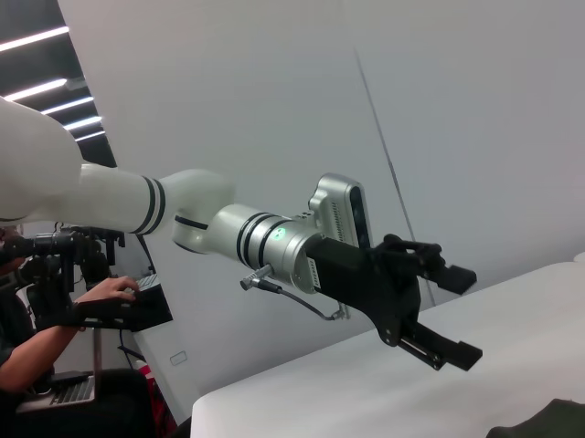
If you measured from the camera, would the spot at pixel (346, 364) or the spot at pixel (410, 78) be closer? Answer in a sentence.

The nearer one is the spot at pixel (346, 364).

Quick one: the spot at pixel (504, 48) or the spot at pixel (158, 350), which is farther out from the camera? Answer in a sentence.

The spot at pixel (158, 350), it's more distant.

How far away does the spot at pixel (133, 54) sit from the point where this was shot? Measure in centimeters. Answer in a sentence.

Its depth is about 81.8 centimetres.

